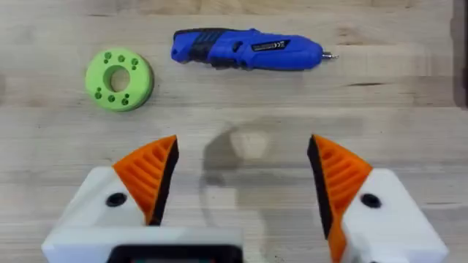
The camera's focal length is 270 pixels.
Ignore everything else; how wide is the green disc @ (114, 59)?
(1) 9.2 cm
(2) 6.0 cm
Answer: 1
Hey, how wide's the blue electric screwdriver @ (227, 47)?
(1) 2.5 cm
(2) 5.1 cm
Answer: 2
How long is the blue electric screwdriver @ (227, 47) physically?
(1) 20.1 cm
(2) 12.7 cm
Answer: 1
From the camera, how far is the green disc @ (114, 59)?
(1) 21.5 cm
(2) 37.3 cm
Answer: 2
